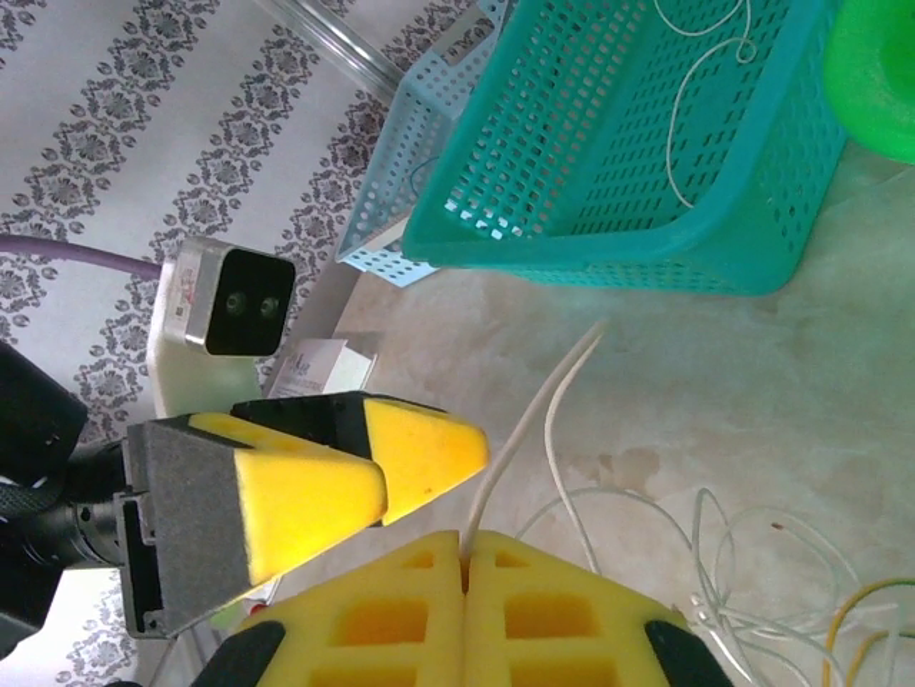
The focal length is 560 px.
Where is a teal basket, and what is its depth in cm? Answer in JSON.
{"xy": [548, 189], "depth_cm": 43.4}
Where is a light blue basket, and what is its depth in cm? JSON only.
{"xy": [433, 93], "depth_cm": 70.5}
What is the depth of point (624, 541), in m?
0.283
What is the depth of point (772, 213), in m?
0.237
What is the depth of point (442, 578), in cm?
7.3
